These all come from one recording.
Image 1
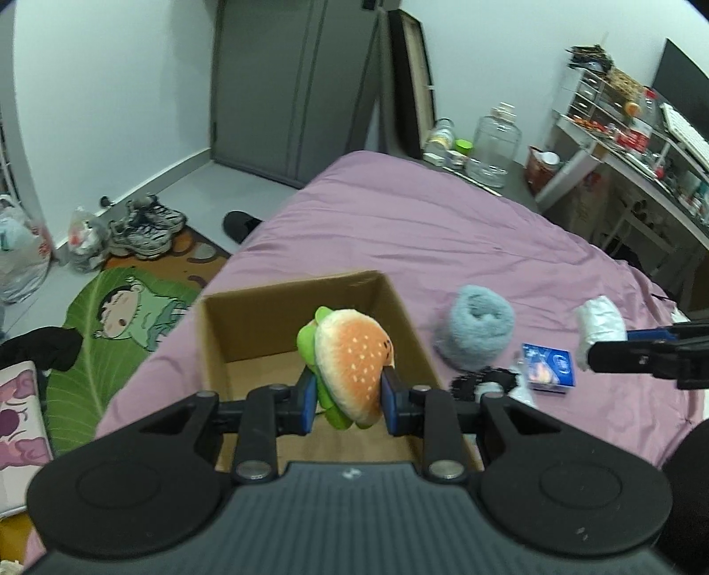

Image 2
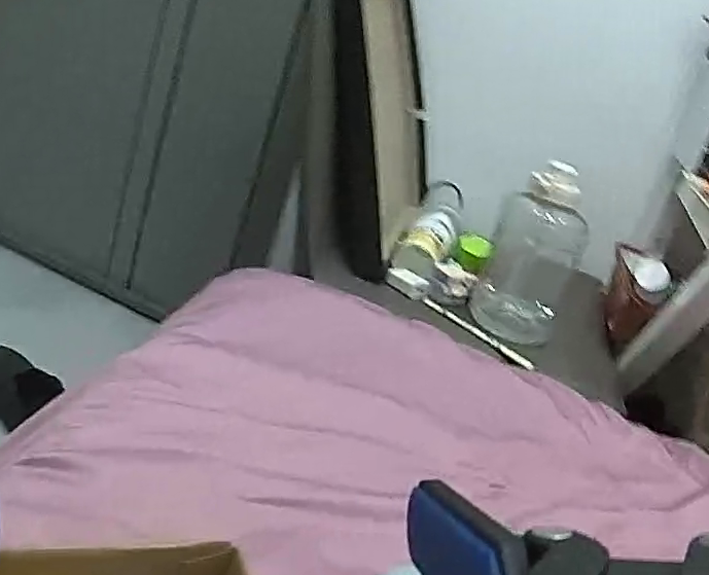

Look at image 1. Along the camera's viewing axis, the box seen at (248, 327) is 27.5 cm out.
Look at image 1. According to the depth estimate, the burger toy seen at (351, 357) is 14.2 cm from the camera.
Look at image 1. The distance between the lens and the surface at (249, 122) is 130.7 cm.
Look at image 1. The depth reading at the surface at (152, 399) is 25.5 cm.
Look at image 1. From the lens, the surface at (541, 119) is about 89.1 cm away.
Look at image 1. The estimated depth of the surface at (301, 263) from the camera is 41.1 cm.
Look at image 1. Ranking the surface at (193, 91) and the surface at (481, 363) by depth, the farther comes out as the surface at (193, 91).
